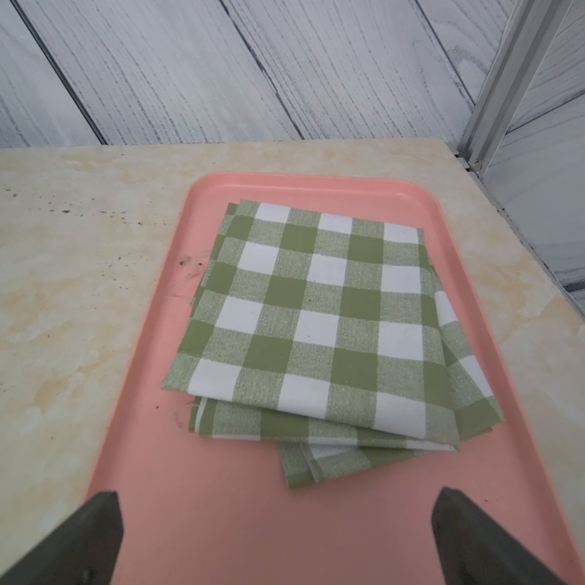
Relative to the camera, the pink tray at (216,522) sits at a depth of 0.148 m.
The up/down move of the end effector in its own frame that lines it up with the pink tray is 0.059 m down.
In camera coordinates, the green-and-white checked cloth at (321,334) has a depth of 0.191 m.
Horizontally, the green-and-white checked cloth at (321,334) is offset from the gripper to the right.
The left-right offset of the pink tray with respect to the end effector is 0.030 m to the left.
